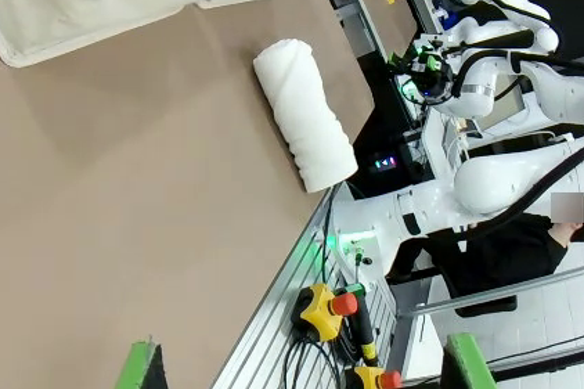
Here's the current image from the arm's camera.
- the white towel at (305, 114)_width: 7.3 centimetres.
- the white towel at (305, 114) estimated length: 20.7 centimetres.
